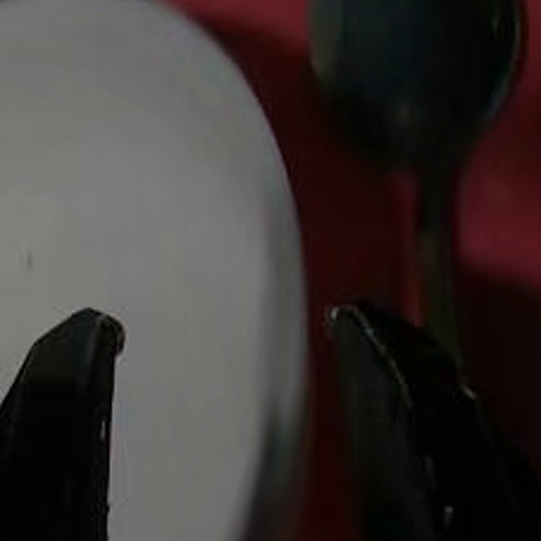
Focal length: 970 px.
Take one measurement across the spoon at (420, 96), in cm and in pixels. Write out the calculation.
Physical size ≈ 2.9 cm
Edges: (327, 96), (506, 96)
Size in pixels = 506 - 327 = 179 px
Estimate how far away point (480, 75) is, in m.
0.141
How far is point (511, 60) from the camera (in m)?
0.139
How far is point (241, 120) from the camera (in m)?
0.134
